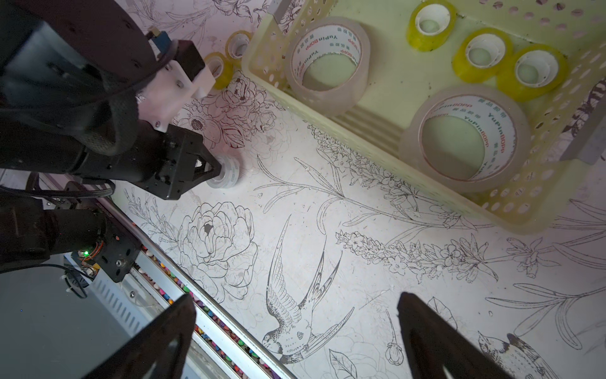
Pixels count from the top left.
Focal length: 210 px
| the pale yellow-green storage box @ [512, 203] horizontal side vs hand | right |
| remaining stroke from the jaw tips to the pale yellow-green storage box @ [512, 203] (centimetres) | 9.3 |
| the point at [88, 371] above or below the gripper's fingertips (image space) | below |
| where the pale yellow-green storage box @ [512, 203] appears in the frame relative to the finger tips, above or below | above |
